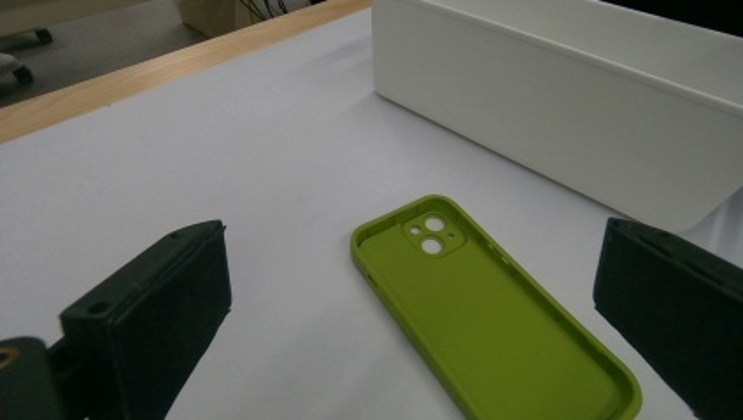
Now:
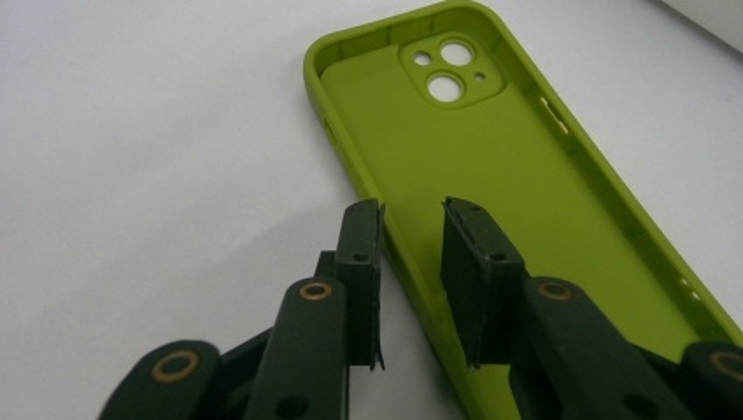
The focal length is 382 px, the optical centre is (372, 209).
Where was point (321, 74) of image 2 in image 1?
[359, 247]
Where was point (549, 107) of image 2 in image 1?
[493, 250]
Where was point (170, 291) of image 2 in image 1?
[291, 387]
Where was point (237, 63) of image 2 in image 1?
[307, 245]
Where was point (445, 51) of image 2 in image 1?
[428, 223]
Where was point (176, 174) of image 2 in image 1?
[282, 316]
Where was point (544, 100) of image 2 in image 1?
[490, 246]
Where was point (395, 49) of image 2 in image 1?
[398, 227]
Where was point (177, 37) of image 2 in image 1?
[269, 234]
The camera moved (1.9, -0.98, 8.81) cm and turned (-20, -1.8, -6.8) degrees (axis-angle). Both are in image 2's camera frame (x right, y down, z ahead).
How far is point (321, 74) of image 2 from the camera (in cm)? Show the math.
Match in image 1: (359, 247)
Lens distortion: small
Corrected for the turn = (359, 247) rotated by (20, 1.8, 6.8) degrees = (375, 111)
Shift in x = 375 − 321 = 54 px
Pixels from centre = 375 − 372 = 3 px
Depth = (focal length × move right − pixels from centre × move ahead) / shift = (382 × 1.9 − 3 × 8.81) / 54 = (725.8 − 26.43) / 54 = 699.37 / 54 = 13.0 cm
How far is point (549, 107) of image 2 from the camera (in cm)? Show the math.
Match in image 1: (493, 250)
Lens distortion: small
Corrected for the turn = (493, 250) rotated by (20, 1.8, 6.8) degrees = (511, 130)
Shift in x = 511 − 549 = -38 px
Pixels from centre = 511 − 372 = 139 px
Depth = (focal length × move right − pixels from centre × move ahead) / shift = (382 × 1.9 − 139 × 8.81) / (-38) = (725.8 − 1224.59) / (-38) = -498.79 / (-38) = 13.1 cm
